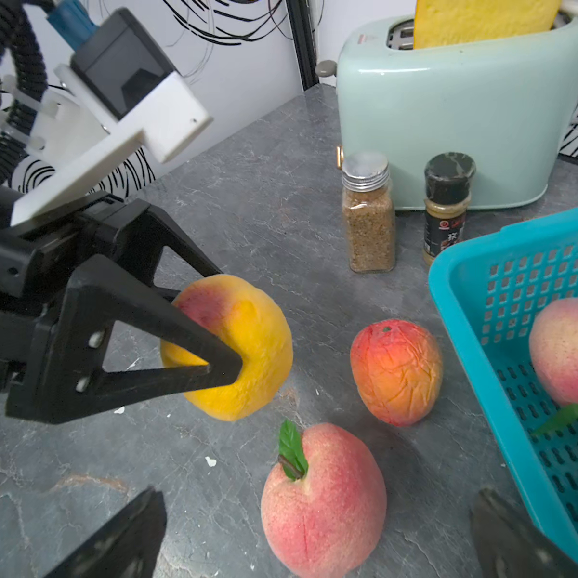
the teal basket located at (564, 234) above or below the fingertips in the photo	above
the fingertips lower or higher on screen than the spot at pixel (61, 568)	higher
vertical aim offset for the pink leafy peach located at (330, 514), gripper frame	0.10 m down
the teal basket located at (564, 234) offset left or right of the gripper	0.17 m to the right
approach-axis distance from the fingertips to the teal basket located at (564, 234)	0.15 m
